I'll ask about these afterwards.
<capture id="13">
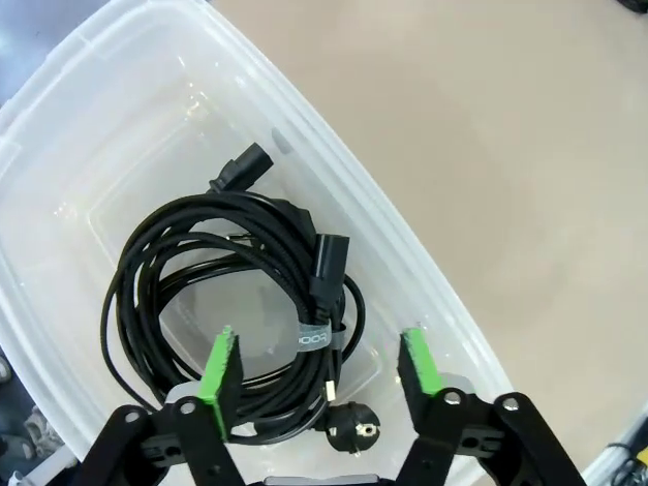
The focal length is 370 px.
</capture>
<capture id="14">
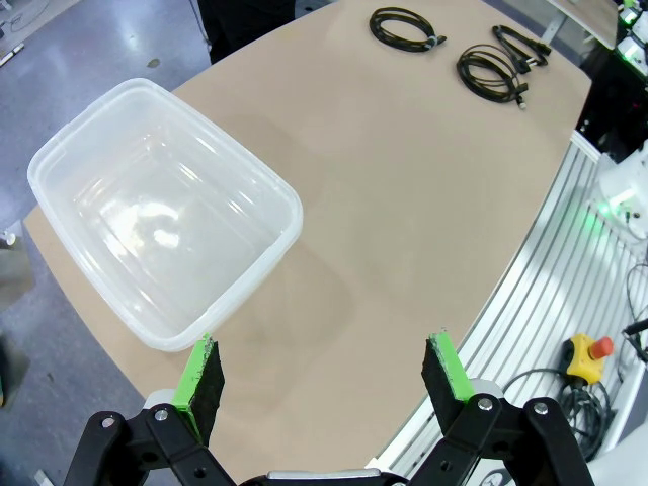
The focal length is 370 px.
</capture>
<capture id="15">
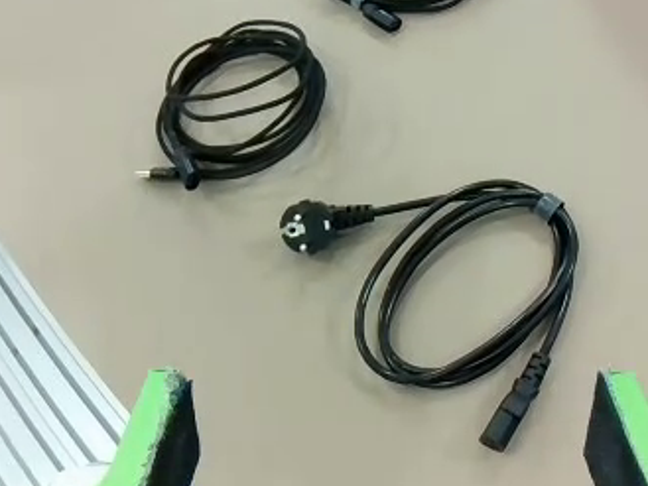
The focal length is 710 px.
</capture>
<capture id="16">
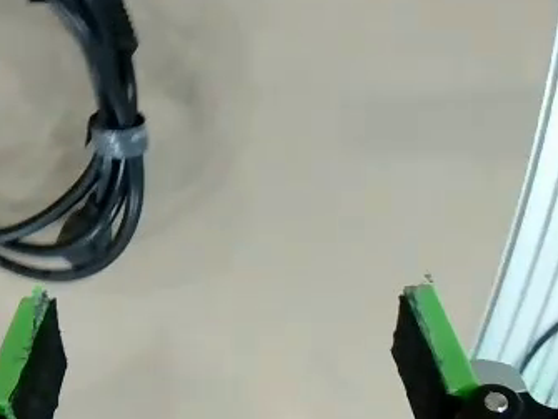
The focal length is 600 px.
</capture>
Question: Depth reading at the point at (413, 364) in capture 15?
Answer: Somewhere near 43.4 centimeters.

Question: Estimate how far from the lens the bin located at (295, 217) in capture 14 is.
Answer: I'd say 36.1 centimeters.

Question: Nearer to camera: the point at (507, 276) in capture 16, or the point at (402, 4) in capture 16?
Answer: Going with the point at (402, 4) in capture 16.

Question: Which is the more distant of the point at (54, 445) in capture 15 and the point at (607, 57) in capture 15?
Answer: The point at (54, 445) in capture 15 is the farther one.

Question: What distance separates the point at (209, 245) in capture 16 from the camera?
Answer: Approximately 29.6 centimeters.

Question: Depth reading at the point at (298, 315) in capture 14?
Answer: Around 43.7 centimeters.

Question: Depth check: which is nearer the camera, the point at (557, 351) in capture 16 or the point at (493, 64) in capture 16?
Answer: The nearer one is the point at (493, 64) in capture 16.

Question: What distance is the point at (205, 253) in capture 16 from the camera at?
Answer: Maybe 29.8 centimeters.

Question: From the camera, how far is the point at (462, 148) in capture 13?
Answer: The camera is 27.9 centimeters from the point at (462, 148) in capture 13.

